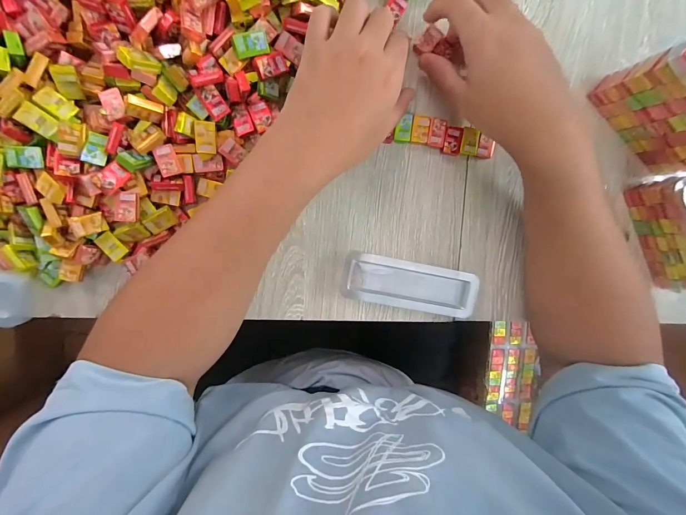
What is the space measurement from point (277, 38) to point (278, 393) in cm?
35.9

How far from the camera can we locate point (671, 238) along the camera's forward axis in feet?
1.099

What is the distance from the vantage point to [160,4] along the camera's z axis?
0.847 ft

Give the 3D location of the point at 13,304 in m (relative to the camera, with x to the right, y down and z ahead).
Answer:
(-0.298, 0.042, 0.293)

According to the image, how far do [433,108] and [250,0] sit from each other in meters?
0.183

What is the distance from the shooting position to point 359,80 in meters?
0.238

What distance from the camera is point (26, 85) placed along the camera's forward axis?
0.253 m

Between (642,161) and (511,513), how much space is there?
37.3 cm

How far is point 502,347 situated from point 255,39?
716mm

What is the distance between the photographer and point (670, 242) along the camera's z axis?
337mm

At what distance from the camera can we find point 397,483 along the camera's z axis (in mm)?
216

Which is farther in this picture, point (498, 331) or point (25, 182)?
point (498, 331)

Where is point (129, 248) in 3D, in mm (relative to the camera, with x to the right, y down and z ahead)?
(-203, -8, 308)

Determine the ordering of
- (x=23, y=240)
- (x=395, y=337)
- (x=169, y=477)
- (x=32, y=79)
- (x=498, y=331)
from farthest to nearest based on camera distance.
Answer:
(x=498, y=331) → (x=395, y=337) → (x=23, y=240) → (x=32, y=79) → (x=169, y=477)

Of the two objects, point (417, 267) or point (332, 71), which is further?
point (417, 267)

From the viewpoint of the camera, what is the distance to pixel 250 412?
33.6 cm

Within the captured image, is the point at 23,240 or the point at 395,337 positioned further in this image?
the point at 395,337

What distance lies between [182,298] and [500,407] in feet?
2.432

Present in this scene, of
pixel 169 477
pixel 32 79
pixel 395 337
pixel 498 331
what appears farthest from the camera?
pixel 498 331

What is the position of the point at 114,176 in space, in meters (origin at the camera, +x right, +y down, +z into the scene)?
(-0.191, -0.068, 0.270)

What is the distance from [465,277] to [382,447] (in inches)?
7.03

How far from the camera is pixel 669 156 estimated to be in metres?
0.330

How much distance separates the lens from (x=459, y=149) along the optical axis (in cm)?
32.4
